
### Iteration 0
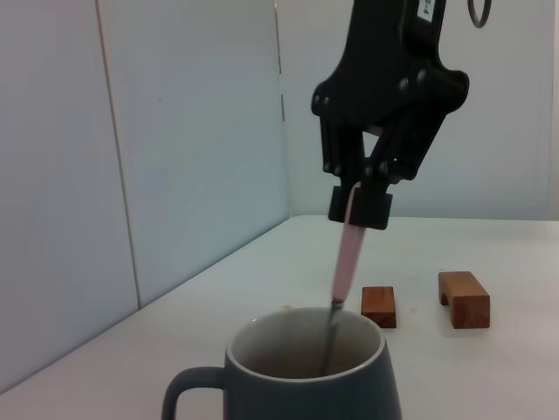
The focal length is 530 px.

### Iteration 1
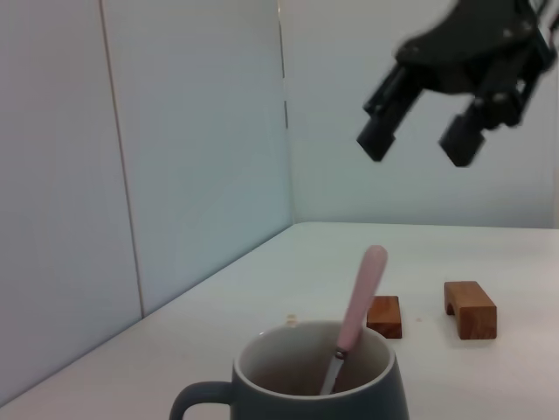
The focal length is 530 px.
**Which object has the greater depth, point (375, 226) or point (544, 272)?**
Point (375, 226)

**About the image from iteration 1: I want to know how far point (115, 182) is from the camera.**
52.2 cm

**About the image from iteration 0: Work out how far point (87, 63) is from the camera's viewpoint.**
49.3 cm

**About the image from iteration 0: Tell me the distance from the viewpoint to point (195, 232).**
65.8 cm

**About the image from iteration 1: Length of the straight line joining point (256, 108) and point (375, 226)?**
26.2 cm

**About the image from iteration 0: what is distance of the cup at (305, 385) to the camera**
22.9 cm

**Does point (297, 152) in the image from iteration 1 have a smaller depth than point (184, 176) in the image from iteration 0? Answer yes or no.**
No

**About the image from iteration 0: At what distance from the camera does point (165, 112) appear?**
59.8 cm

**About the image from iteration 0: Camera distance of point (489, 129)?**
76.9 cm

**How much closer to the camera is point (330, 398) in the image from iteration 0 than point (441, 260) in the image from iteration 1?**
42.1 cm

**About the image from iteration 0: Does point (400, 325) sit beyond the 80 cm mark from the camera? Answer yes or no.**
No

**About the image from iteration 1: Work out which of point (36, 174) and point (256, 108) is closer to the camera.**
Point (36, 174)

